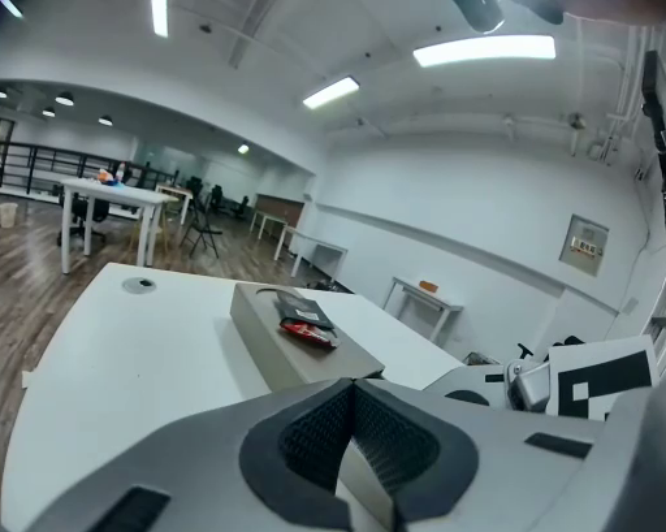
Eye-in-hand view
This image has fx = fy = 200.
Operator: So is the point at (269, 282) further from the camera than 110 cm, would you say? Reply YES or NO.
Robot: YES.
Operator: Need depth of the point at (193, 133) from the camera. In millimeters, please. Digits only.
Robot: 4215
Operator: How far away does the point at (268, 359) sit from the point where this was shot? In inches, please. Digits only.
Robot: 8.3
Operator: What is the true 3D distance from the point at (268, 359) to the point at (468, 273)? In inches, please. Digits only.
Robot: 101.0
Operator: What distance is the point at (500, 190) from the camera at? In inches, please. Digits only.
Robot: 72.4
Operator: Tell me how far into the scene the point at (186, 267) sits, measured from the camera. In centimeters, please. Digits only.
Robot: 203.0
